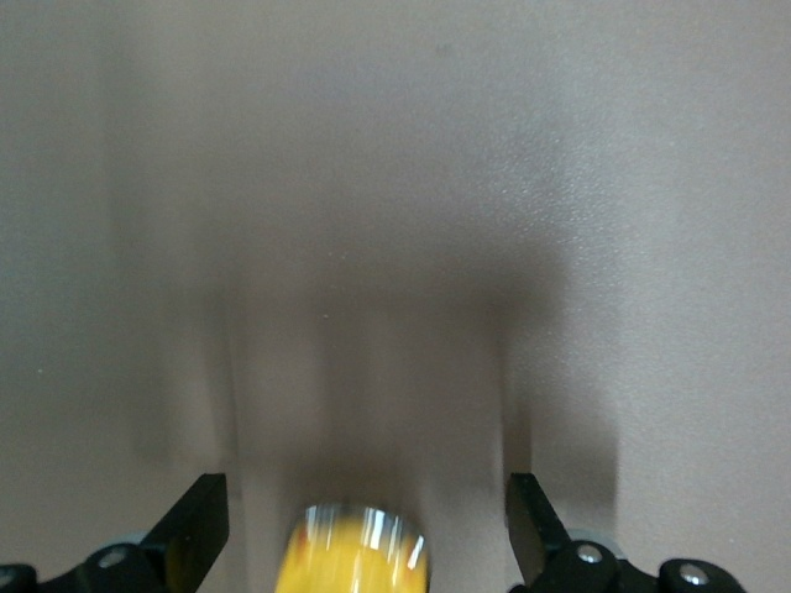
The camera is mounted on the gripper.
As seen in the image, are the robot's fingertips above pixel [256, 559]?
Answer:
yes
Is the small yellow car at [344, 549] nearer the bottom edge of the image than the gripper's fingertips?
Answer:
yes
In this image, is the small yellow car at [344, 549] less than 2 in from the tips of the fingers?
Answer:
yes
